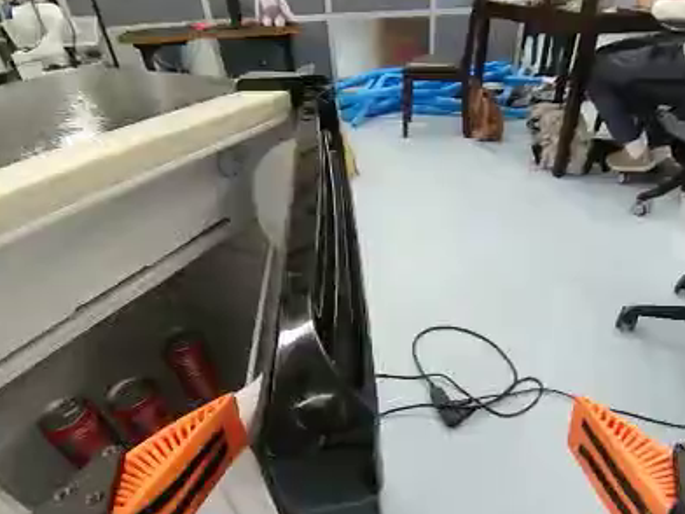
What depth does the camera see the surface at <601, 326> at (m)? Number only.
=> 1.25
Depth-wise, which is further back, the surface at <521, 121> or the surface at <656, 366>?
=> surface at <521, 121>
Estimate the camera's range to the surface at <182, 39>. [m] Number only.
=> 2.91
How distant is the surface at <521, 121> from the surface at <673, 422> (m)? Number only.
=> 2.83
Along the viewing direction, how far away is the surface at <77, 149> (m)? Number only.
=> 0.35
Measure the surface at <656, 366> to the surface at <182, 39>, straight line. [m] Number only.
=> 3.08
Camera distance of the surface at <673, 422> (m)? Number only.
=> 0.91
